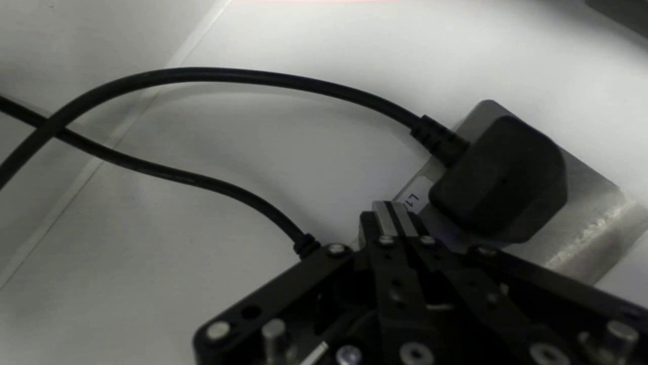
Q: I'm about to grab the black plug. How wide is it? A rough figure will do.
A: 5 cm.
Q: How far does the steel wall socket plate at (582, 202) sit from the black plug at (498, 183)? A rough figure will do.
A: 4 cm.
